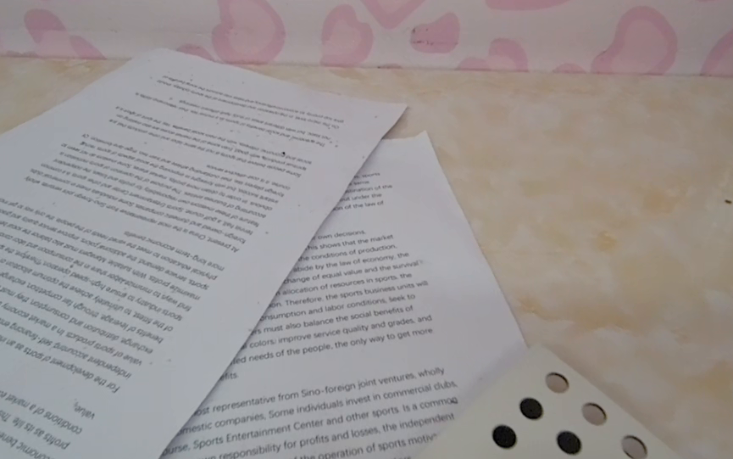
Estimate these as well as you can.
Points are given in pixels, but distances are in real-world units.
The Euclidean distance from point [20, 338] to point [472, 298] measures 19.5 cm.
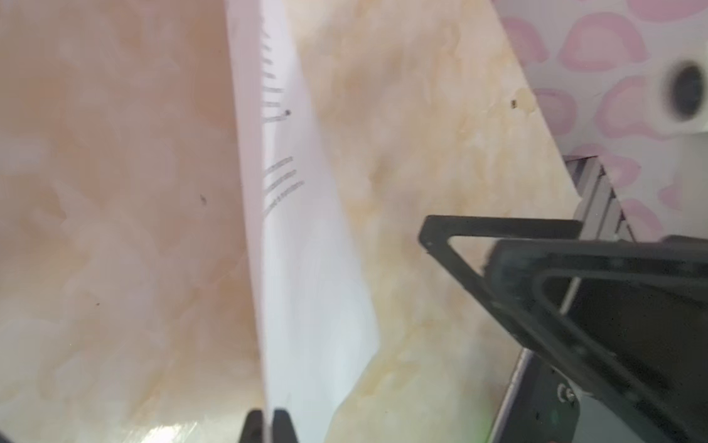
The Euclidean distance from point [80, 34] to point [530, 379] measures 36.8 cm.
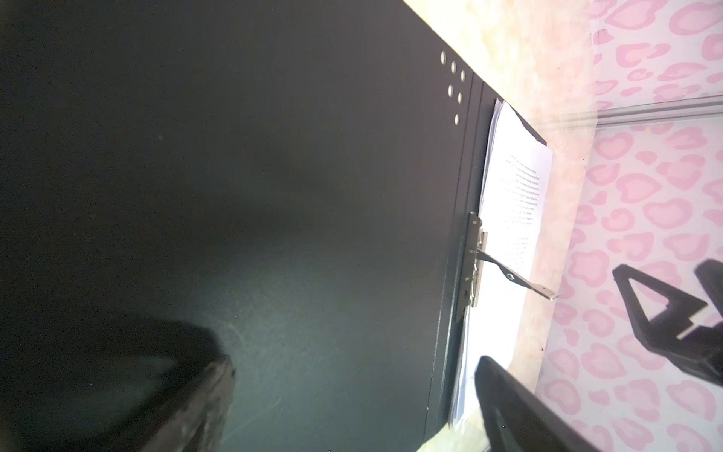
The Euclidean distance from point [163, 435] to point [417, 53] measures 18.8 cm.
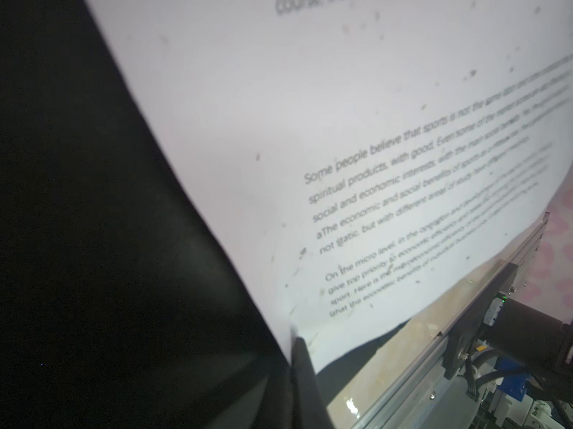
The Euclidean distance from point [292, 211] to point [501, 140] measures 10.3 cm.
